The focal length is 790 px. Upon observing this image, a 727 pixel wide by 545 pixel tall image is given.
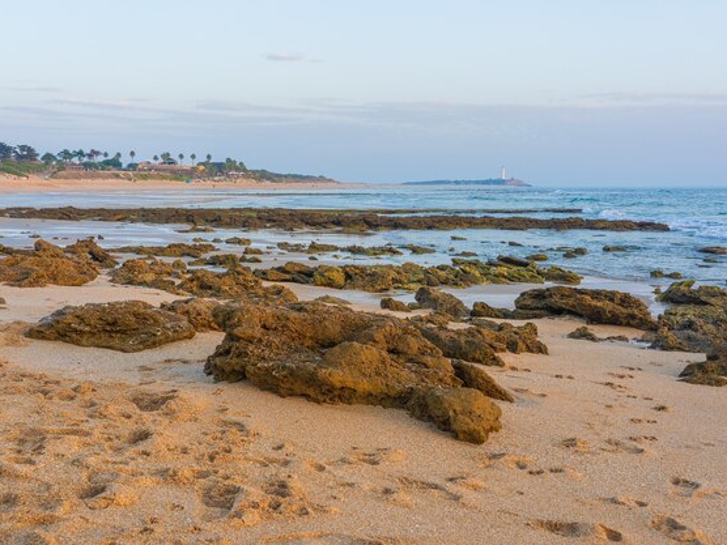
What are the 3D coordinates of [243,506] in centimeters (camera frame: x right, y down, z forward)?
(-59, 114, 386)

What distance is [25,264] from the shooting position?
12156 mm

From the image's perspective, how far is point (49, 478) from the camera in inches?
158

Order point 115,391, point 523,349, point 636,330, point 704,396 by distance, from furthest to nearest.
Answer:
point 636,330
point 523,349
point 704,396
point 115,391

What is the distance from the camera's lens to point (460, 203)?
78.3 m

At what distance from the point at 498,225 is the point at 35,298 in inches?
1278

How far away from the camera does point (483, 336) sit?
8315 millimetres

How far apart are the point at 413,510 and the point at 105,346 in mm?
4183

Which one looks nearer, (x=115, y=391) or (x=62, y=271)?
(x=115, y=391)

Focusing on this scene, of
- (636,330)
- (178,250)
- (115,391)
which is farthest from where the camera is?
(178,250)

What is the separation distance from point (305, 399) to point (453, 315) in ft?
19.3

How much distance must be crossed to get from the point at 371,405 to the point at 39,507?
256 cm

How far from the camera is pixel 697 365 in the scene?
7.86m

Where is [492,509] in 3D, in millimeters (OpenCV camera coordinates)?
(670, 1232, 4110)

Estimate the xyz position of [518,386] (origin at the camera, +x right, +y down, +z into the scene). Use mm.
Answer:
(1330, 976, 6776)

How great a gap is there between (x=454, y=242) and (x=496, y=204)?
48.7 meters

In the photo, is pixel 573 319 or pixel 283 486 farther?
pixel 573 319

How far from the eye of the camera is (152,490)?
13.1 feet

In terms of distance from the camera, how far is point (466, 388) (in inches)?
225

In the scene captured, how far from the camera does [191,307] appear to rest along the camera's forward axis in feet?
27.5

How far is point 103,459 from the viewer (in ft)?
14.2

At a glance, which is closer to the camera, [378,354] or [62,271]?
[378,354]

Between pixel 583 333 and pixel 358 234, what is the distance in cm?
2274
